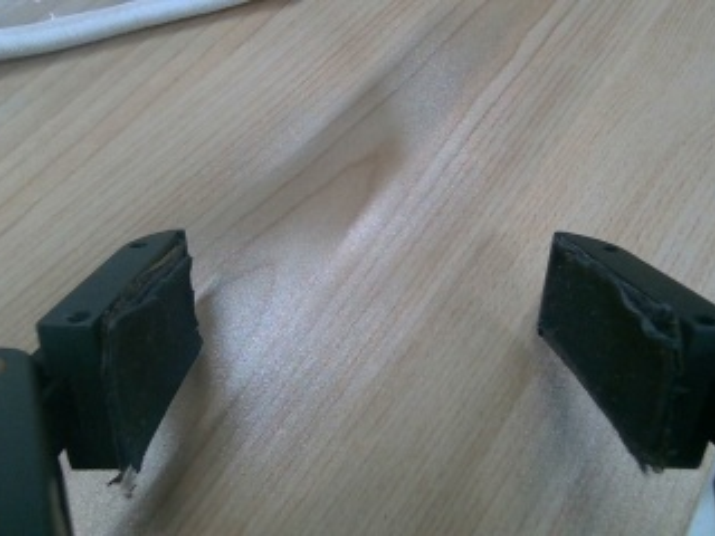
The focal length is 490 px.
- The spot at x=195, y=59 or the spot at x=465, y=476: which one is farther away from the camera?
- I'd go with the spot at x=195, y=59.
- What's the camera depth reading for the spot at x=282, y=327?
- Around 110 millimeters.
- Compare the depth of the spot at x=620, y=119 and the spot at x=217, y=253. Which is farther?
- The spot at x=620, y=119, by depth.
- From the camera's viewpoint, is the spot at x=363, y=88 closer in than the spot at x=148, y=458?
- No.
- what's the real distance the spot at x=282, y=327 to the spot at x=620, y=119
- approx 112 millimeters
